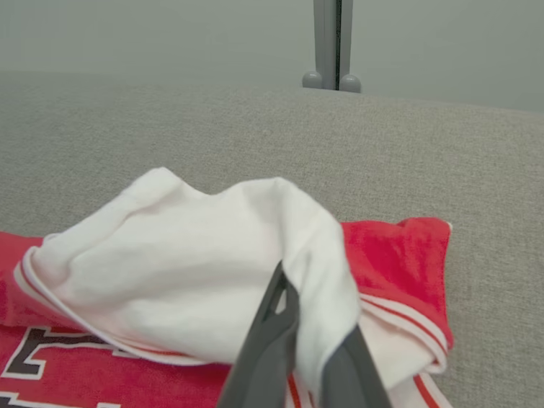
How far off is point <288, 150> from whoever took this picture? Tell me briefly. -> Point <288, 150> has a depth from the camera of 27.2 centimetres.
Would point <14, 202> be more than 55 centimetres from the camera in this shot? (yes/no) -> no
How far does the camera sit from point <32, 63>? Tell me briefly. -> The range from the camera to point <32, 63> is 93.1 centimetres.
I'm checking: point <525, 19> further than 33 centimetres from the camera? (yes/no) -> yes
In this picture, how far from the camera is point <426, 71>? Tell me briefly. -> The distance from the camera to point <426, 71> is 63.0 centimetres.
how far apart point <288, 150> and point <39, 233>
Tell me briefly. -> The estimated distance from point <39, 233> to point <288, 150> is 17.3 centimetres.
